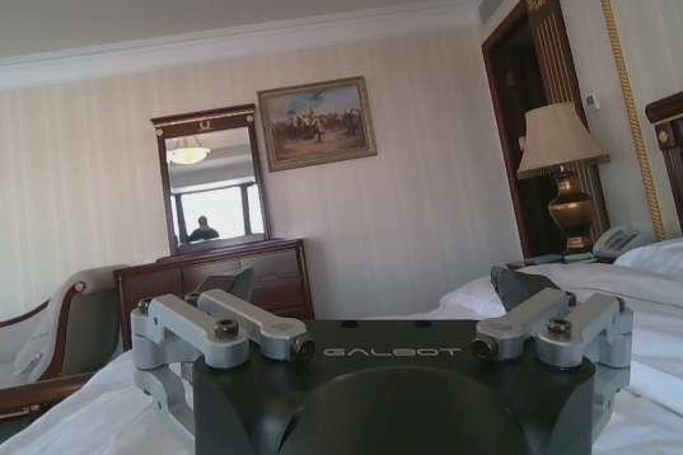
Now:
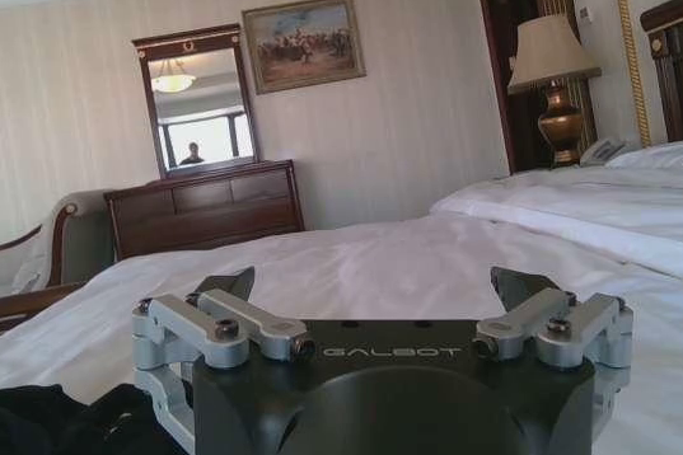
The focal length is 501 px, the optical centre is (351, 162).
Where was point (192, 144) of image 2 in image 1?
[203, 217]
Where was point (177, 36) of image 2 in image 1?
[194, 115]
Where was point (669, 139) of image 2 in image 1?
[682, 230]
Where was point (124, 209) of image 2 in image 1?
[132, 286]
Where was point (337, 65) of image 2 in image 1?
[349, 144]
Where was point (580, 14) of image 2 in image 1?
[587, 102]
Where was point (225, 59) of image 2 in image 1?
[240, 135]
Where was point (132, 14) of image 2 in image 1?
[153, 94]
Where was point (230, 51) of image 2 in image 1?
[245, 130]
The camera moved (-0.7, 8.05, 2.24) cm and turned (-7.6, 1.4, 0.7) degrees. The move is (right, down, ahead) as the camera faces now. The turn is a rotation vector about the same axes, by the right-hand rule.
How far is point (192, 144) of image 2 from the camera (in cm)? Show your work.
Match in image 1: (203, 217)
Lens distortion: small
With the camera's turn undone = (203, 217) rotated by (7.6, -1.4, -0.7) degrees = (191, 152)
Shift in y = 152 - 144 = 8 px, too small to triangulate
Estimated depth ≈ 346.4 cm
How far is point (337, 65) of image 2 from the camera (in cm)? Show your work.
Match in image 1: (349, 144)
Lens distortion: small
With the camera's turn undone = (349, 144) rotated by (7.6, -1.4, -0.7) degrees = (336, 77)
Shift in y = 77 - 65 = 12 px
Pixels from centre = 77 - 162 = -85 px
Depth = (focal length · move down - pixels from centre · move ahead) / shift = (501 · 8.05 - (-85) · 2.24) / 12 = (4033.05 - (-190.4)) / 12 = 4223.45 / 12 = 352.0 cm
